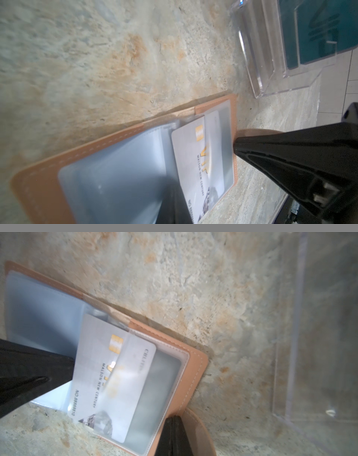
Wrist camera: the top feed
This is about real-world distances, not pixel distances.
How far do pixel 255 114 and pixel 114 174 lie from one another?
172mm

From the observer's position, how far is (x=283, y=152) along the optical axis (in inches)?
4.15

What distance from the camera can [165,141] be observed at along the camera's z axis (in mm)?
90

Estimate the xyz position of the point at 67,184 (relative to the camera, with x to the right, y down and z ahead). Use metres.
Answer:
(-0.052, 0.030, 0.061)

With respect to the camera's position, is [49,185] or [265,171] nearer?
[49,185]

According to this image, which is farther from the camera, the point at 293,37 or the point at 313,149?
the point at 293,37

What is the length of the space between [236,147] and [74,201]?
139mm

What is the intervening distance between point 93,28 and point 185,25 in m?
0.060

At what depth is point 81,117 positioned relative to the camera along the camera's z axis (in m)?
0.062

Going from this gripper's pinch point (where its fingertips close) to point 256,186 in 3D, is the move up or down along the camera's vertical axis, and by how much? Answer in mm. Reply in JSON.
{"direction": "down", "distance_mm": 49}

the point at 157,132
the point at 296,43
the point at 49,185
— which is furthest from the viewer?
the point at 296,43

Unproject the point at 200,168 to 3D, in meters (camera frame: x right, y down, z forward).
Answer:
(0.025, 0.043, 0.113)

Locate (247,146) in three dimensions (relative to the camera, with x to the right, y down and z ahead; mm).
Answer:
(74, 28, 125)

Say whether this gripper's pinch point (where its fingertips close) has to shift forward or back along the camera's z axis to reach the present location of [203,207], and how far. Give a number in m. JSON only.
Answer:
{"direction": "forward", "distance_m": 0.027}

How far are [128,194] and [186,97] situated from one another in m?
0.072

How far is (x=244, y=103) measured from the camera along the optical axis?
145 millimetres

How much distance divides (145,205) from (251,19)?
0.620 feet

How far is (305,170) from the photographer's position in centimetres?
9.9

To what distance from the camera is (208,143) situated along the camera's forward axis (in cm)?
11.6

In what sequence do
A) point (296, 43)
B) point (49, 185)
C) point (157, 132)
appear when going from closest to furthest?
point (49, 185), point (157, 132), point (296, 43)

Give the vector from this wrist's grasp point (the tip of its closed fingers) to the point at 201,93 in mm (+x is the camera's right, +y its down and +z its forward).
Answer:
(23, -70, 10)

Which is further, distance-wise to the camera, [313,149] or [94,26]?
[313,149]

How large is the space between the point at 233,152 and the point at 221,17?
4.90 inches

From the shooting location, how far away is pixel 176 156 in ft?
0.316

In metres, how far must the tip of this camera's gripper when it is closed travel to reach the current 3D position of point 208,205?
0.058

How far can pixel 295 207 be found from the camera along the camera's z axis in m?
0.290

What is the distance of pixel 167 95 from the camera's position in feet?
0.286
